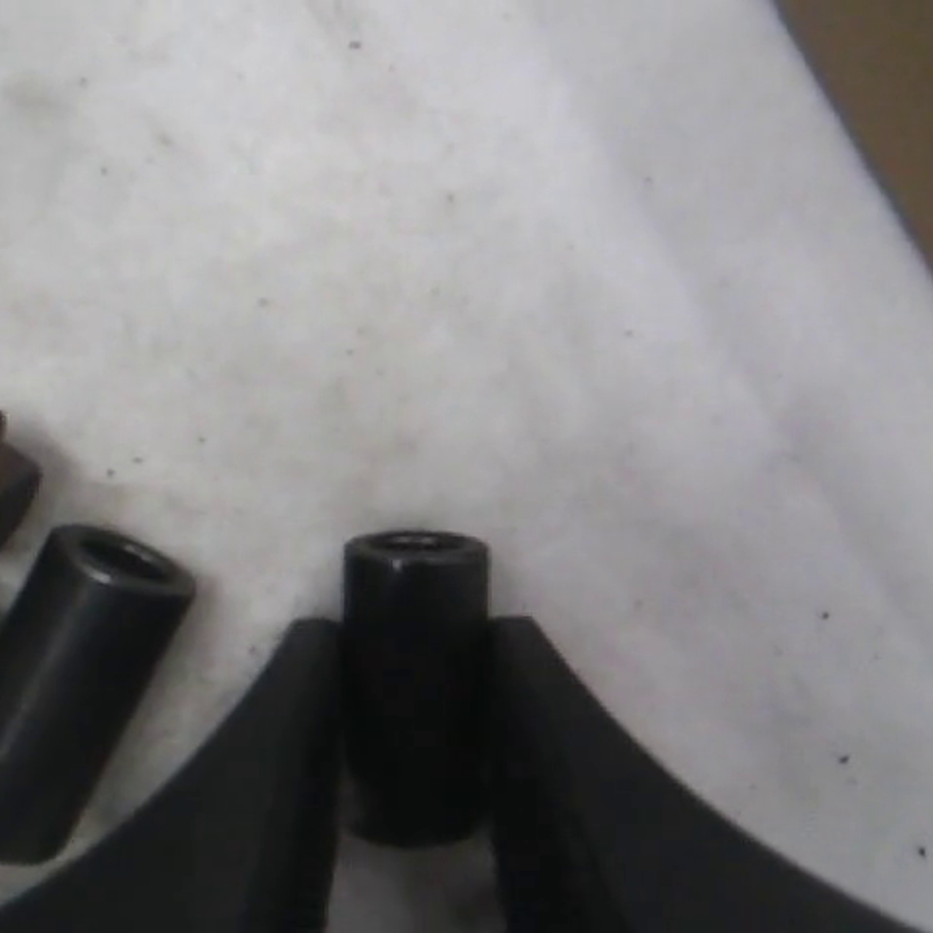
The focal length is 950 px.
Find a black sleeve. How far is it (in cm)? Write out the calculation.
Pixel: (414, 584)
Endpoints: (414, 531), (414, 846)
Size in the image = 846 - 531 = 315 px
Actual size ≈ 3.5 cm
Distance = focal length × actual size / size in the image = 950 × 3.5 / 315 = 10.6 cm
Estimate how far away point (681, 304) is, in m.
0.13
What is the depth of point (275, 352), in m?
0.12
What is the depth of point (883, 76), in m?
0.11
